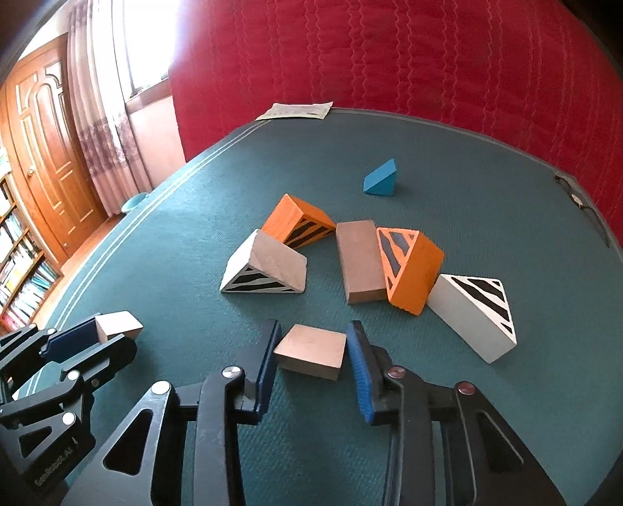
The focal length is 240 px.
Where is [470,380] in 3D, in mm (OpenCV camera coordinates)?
(87, 64, 100)

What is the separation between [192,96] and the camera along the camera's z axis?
56.3 centimetres

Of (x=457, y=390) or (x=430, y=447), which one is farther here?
(x=457, y=390)

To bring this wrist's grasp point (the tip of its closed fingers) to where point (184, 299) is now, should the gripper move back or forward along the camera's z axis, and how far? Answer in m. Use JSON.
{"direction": "forward", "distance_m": 0.022}

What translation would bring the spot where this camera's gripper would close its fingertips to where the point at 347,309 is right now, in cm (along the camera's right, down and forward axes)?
(1.9, -1.0, 1.0)

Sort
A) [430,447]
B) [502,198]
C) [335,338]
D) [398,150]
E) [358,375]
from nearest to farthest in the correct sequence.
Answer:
1. [430,447]
2. [358,375]
3. [335,338]
4. [502,198]
5. [398,150]

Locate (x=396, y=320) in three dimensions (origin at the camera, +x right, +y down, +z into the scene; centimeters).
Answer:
(4.9, 3.3, 13.1)

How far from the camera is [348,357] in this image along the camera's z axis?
120 mm

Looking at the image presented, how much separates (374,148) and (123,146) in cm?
188.0

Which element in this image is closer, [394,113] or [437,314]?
[437,314]

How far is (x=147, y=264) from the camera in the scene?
6.95 inches

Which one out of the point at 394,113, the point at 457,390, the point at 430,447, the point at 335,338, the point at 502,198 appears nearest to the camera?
the point at 430,447

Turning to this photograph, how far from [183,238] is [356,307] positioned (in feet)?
0.53

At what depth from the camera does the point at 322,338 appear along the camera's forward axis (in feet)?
0.38

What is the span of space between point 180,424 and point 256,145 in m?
0.35

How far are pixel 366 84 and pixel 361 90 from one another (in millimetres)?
20

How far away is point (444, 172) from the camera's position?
0.24m

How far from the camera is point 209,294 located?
153mm

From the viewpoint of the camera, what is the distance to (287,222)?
0.534 feet

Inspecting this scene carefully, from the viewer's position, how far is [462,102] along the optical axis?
1.126 feet

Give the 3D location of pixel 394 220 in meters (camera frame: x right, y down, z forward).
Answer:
(0.067, -0.036, 0.188)

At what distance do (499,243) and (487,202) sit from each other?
0.213 ft

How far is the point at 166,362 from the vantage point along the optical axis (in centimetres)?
12.0

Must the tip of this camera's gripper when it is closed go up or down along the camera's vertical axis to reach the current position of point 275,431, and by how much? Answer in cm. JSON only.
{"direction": "down", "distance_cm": 4.5}

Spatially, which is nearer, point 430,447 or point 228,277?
point 430,447

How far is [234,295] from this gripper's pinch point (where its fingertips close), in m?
0.06

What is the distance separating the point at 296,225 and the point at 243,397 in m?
0.11
